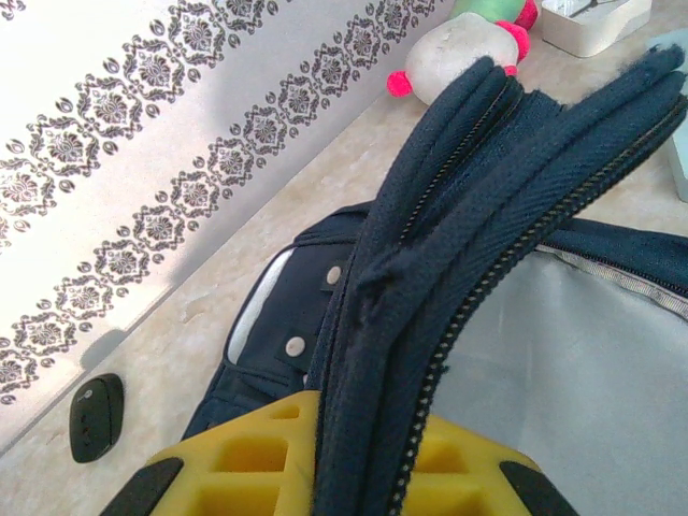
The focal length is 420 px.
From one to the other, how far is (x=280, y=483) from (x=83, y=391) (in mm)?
507

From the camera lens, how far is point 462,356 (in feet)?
0.91

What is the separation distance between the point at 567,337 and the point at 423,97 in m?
0.34

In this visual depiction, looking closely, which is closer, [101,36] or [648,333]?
[648,333]

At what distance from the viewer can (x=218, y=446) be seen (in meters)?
0.07

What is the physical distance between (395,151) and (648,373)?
0.37 metres

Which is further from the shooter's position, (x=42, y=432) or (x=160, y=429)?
(x=42, y=432)

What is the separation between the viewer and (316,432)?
0.237 ft

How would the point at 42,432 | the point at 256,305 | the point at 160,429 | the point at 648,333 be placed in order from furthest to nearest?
the point at 42,432
the point at 160,429
the point at 256,305
the point at 648,333

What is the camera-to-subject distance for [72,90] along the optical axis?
1.325ft

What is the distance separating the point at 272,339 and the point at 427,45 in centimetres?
36.1

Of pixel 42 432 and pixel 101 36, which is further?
pixel 42 432

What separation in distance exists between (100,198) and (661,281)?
498mm

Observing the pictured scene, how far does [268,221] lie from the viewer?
0.55 meters

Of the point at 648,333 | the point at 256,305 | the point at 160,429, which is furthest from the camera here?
the point at 160,429

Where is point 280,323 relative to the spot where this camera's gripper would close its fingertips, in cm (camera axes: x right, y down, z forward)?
(-4.8, 1.7, 25.7)

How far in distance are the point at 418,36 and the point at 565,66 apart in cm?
22.0

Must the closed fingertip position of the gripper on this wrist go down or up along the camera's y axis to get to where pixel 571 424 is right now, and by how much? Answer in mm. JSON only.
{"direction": "down", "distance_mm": 55}

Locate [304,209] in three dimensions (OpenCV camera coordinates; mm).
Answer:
(-40, -65, 529)

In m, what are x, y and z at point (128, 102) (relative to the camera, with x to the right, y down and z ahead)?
(-0.217, -0.165, 0.435)

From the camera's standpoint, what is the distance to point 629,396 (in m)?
0.22

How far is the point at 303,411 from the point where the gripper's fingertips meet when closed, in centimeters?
1.6

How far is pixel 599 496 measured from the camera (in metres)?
0.21

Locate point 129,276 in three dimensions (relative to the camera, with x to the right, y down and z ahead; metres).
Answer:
(-0.255, 0.019, 0.518)

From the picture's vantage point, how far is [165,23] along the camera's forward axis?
1.388ft

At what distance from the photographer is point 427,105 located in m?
0.54

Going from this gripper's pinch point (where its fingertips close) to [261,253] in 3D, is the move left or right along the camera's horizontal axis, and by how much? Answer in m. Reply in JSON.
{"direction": "left", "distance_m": 0.092}
